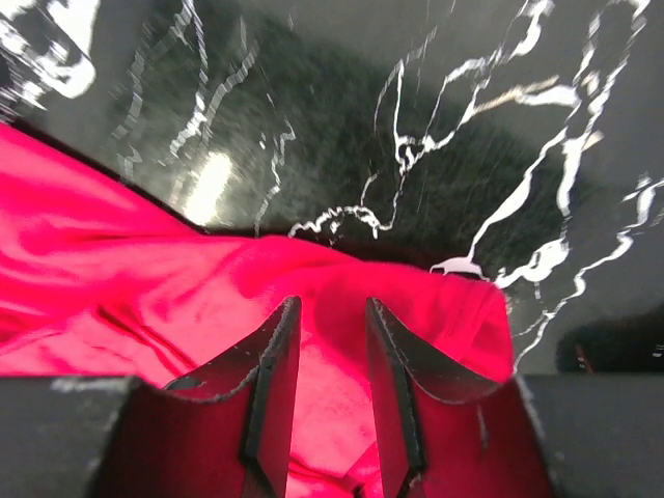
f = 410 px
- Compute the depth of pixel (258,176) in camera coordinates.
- 17.3 cm.
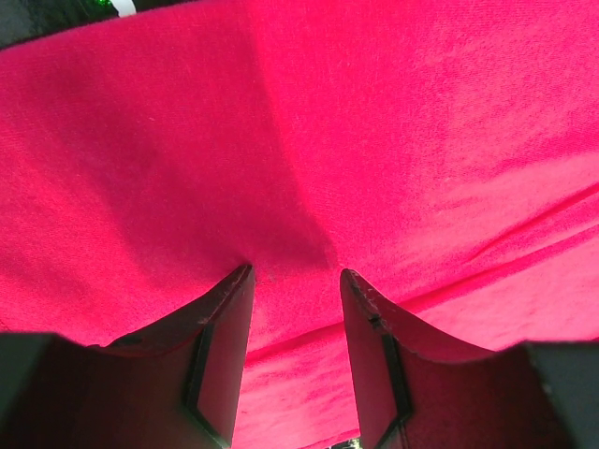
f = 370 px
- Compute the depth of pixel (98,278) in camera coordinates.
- 13.0 cm.
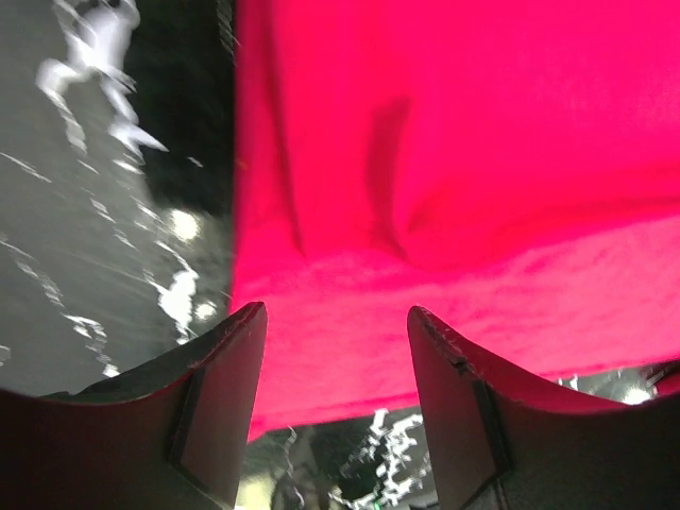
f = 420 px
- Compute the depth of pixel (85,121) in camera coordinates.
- 12.1 cm.
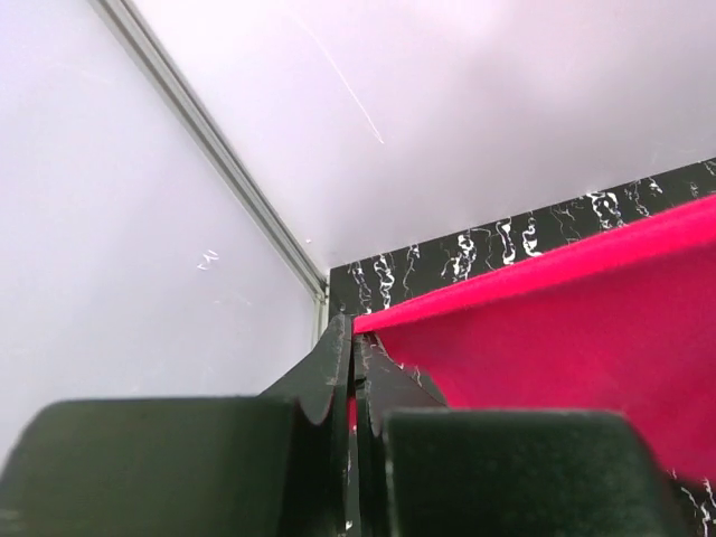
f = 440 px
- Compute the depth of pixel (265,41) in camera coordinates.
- 55.8 cm.
